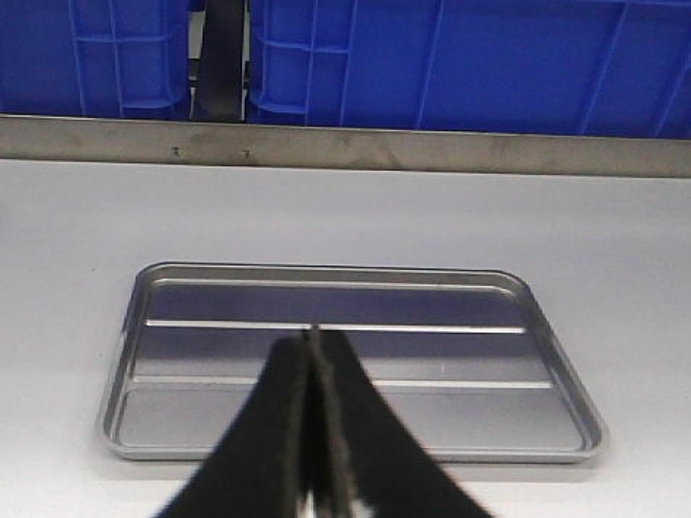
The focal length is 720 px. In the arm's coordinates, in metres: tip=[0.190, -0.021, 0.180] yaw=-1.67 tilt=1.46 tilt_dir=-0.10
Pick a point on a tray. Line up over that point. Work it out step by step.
Tray: at (419, 355)
Spot straight below the gripper: below the picture
Offset right in the picture ≈ 0.064 m
Offset up in the picture ≈ 0.221 m
Picture right, in the arm's axes = (cos(yaw), sin(yaw)) = (cos(-1.67), sin(-1.67)) = (-0.099, -0.995)
Picture up, in the arm's axes = (-sin(yaw), cos(yaw)) = (0.995, -0.099)
Move = offset right × picture right + offset up × picture up = 0.064 × (-0.099, -0.995) + 0.221 × (0.995, -0.099) = (0.214, -0.086) m
Goal = tip + move = (0.190, -0.021) + (0.214, -0.086) = (0.404, -0.107) m
Length of the move = √(0.214² + (-0.086)²) = 0.231 m
Lined up already (within 0.02 m)? 0.231 ≥ 0.02, so no
